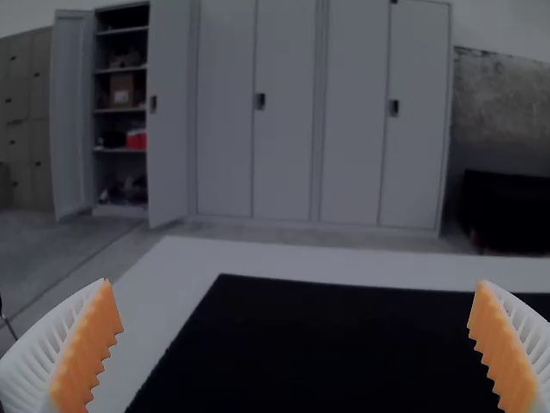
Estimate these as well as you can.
In this image, the depth of the spot at (519, 117) is roughly 3.50 m.
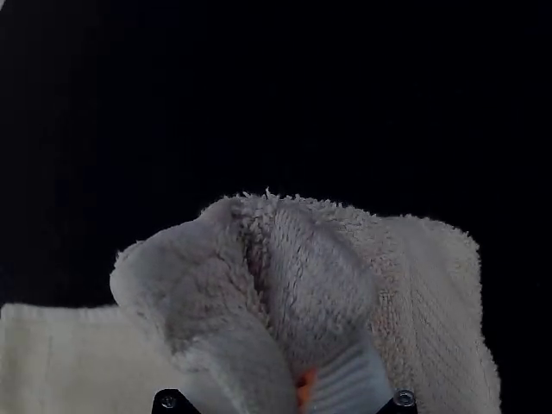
In this image, the depth of the spot at (60, 97) is roughly 0.32 m.
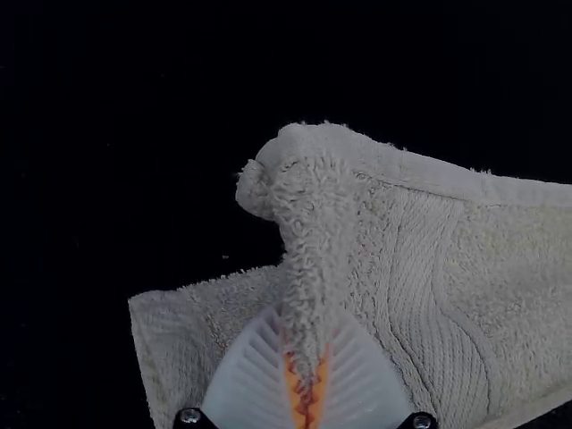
In this image, the depth of the spot at (474, 297) is roughly 0.16 m.
